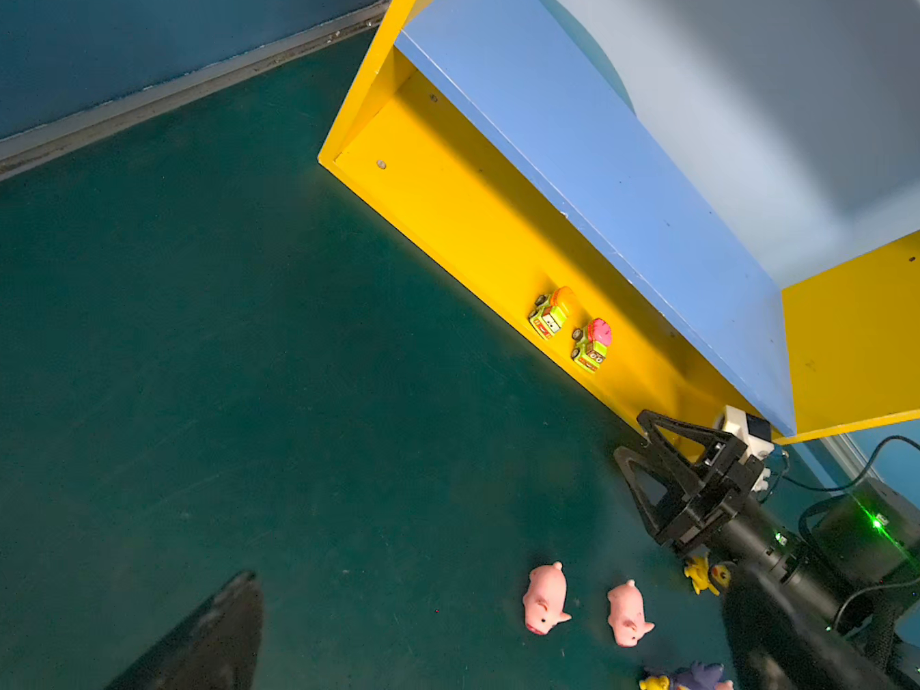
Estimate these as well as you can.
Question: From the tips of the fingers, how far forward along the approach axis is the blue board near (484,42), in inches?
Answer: 13.3 in

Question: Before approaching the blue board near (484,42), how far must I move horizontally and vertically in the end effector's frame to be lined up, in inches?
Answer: 0.3 in left, 4.1 in up

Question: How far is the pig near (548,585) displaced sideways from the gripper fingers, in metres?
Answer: 0.041 m right

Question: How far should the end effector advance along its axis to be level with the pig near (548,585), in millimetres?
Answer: 171 mm

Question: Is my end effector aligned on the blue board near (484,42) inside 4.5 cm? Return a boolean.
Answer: false

